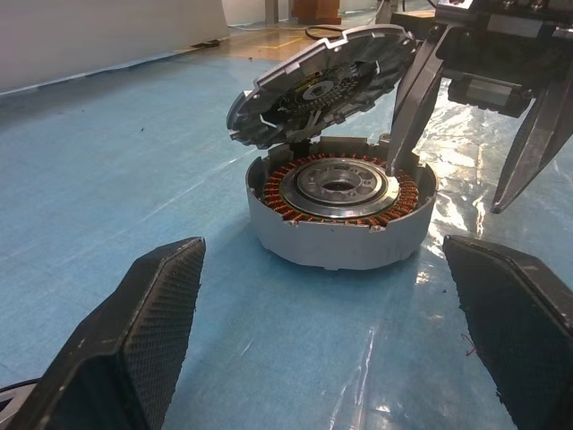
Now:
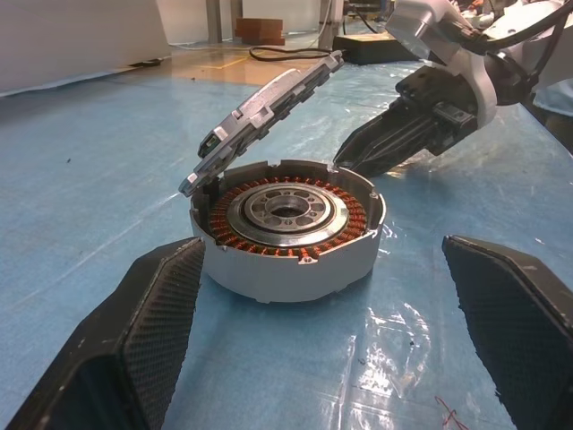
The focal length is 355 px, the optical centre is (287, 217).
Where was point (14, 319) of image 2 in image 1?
[106, 250]
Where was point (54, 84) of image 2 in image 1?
[125, 64]
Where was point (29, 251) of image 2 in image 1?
[114, 200]
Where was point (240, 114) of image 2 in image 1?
moved
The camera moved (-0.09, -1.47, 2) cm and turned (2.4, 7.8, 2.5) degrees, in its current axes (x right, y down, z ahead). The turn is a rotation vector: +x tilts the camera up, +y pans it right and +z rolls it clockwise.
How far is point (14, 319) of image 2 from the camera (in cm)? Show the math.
In image 1: (106, 250)
Lens distortion: small
Without the rotation = (106, 250) rotated by (-2.4, -7.8, -2.5) degrees = (41, 278)
Parallax in y = 278 − 319 = -41 px
Pixels from centre = 278 − 217 = 61 px
Depth = (focal length × move down − pixels from centre × move ahead) / parallax = (355 × (-1.47) − 61 × 2) / (-41) = (-521.85 − 122) / (-41) = -643.85 / (-41) = 15.7 cm
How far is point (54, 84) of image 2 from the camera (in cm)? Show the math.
In image 1: (125, 64)
Lens distortion: small
Without the rotation = (125, 64) rotated by (-2.4, -7.8, -2.5) degrees = (59, 79)
Parallax in x = 59 − 54 = 5 px, too small to triangulate
Depth by eye ≈ 56.0 cm
